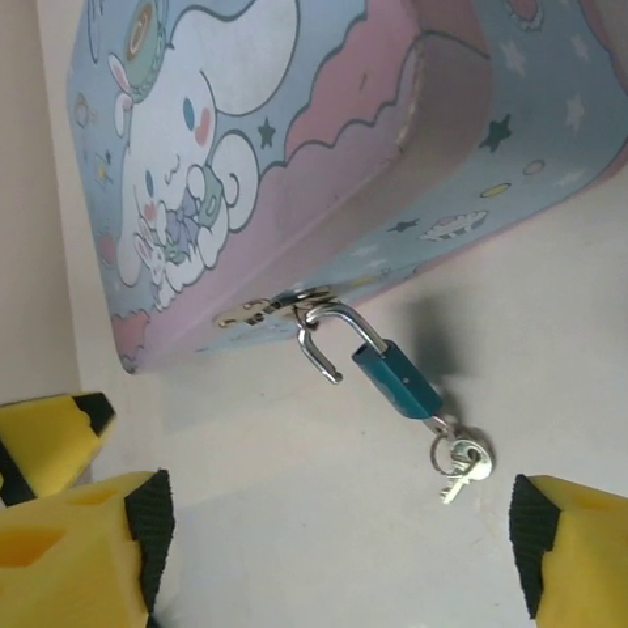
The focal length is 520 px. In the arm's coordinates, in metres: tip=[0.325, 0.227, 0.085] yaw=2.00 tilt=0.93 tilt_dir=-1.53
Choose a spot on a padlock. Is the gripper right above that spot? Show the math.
Padlock: at (397, 377)
Going straight down, the gripper lands at: (551, 413)
Offset right in the image ≈ -0.040 m
Offset up in the image ≈ 0.005 m
Image right, in the arm's axes = (cos(yaw), sin(yaw)) = (cos(2.00), sin(2.00)) = (-0.416, 0.909)
Image up, in the arm's axes = (-sin(yaw), cos(yaw)) = (-0.909, -0.416)
Move = offset right * image right + offset up * image up = -0.040 * (-0.416, 0.909) + 0.005 * (-0.909, -0.416) = (0.012, -0.038) m
New position = tip + move = (0.325, 0.227) + (0.012, -0.038) = (0.337, 0.189) m
Length of the move = sqrt(0.012^2 + (-0.038)^2) = 0.040 m
Lined up (within 0.02 m)? 0.040 >= 0.02, so no
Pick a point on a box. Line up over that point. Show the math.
Box: at (351, 145)
Going straight down, the gripper lands at: (551, 413)
Offset right in the image ≈ 0.002 m
Offset up in the image ≈ 0.062 m
Image right, in the arm's axes = (cos(yaw), sin(yaw)) = (cos(2.00), sin(2.00)) = (-0.416, 0.909)
Image up, in the arm's axes = (-sin(yaw), cos(yaw)) = (-0.909, -0.416)
Move = offset right * image right + offset up * image up = 0.002 * (-0.416, 0.909) + 0.062 * (-0.909, -0.416) = (-0.057, -0.024) m
New position = tip + move = (0.325, 0.227) + (-0.057, -0.024) = (0.268, 0.203) m
Length of the move = sqrt((-0.057)^2 + (-0.024)^2) = 0.062 m
Already lined up (within 0.02 m)? 0.062 >= 0.02, so no
